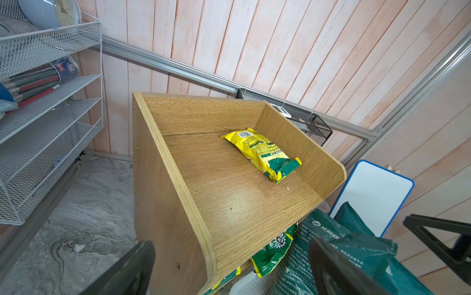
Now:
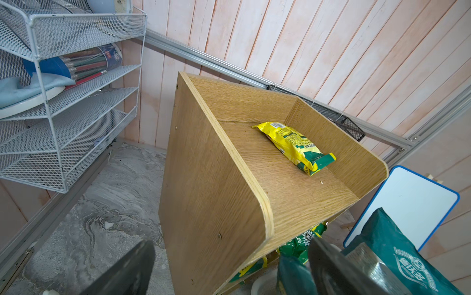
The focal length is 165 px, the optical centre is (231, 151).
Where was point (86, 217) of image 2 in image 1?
[53, 242]
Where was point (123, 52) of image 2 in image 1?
[80, 61]
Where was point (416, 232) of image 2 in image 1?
[380, 219]
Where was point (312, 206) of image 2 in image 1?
[276, 216]
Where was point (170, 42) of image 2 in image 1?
[131, 48]
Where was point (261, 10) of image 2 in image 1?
[225, 13]
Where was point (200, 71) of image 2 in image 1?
[168, 77]
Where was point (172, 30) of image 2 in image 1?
[133, 36]
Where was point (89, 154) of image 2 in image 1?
[47, 178]
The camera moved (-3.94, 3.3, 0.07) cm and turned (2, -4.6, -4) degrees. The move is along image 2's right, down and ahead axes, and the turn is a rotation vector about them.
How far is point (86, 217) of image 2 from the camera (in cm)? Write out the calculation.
Match in image 1: (53, 242)
Lens distortion: small, but non-square pixels can throw off triangulation
Depth: about 42.9 cm
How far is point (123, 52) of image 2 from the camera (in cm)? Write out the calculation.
Match in image 1: (80, 61)
Lens distortion: small, but non-square pixels can throw off triangulation
Depth: about 49.3 cm
